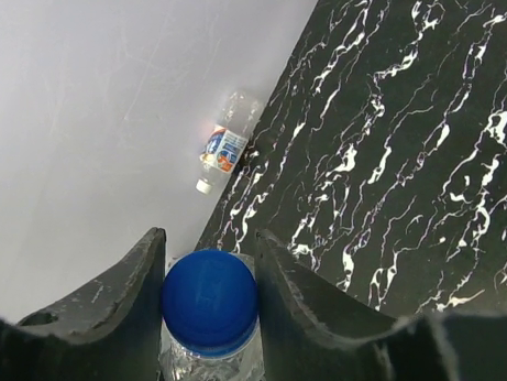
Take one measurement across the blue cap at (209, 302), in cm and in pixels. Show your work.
Real size ≈ 3.0 cm
Edge pixels: (209, 250), (209, 355)
Size in pixels = 355 - 250 = 105 px
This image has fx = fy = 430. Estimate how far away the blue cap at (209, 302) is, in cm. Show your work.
Depth = focal length * real size / size in pixels = 430 * 3.0 / 105 = 12.3 cm
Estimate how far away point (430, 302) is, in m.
0.450
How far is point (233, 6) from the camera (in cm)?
73.3
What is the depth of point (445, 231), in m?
0.458
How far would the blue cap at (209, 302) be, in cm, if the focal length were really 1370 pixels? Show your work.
Depth = focal length * real size / size in pixels = 1370 * 3.0 / 105 = 39.1 cm
